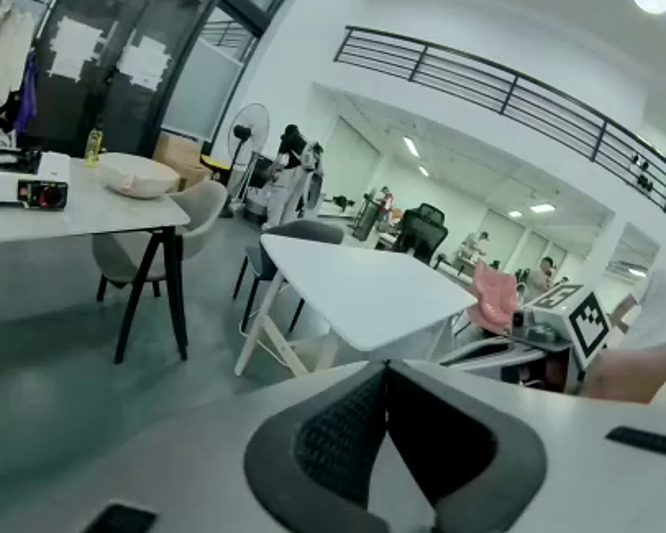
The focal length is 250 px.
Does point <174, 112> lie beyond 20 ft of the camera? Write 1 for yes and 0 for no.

0

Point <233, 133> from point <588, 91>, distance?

About 16.4 ft, straight-line.

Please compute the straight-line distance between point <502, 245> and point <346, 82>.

My estimate is 16.6 ft.

